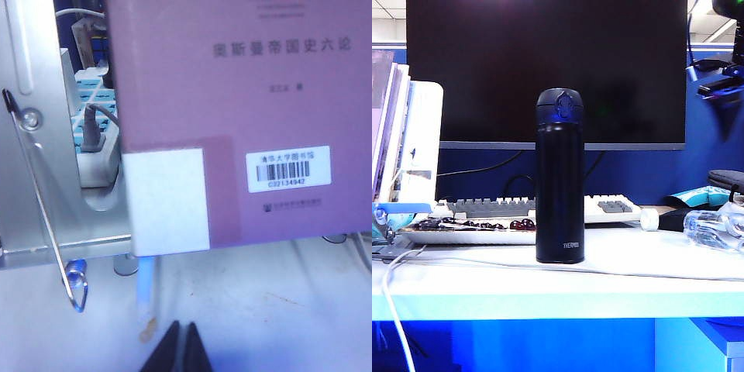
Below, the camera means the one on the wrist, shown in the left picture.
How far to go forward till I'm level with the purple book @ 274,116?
approximately 8.7 cm
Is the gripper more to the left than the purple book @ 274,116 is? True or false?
true
